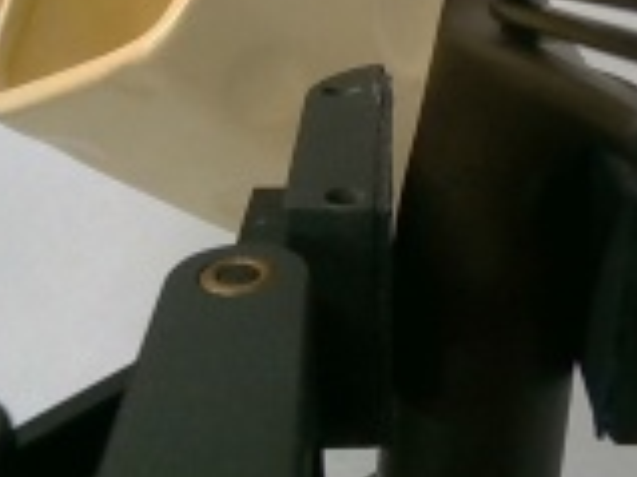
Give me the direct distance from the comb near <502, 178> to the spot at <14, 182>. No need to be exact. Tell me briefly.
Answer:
I get 39cm.
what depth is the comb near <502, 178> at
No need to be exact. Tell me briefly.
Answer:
8cm from the camera.
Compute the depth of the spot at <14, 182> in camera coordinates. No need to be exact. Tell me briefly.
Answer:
Depth: 43cm.
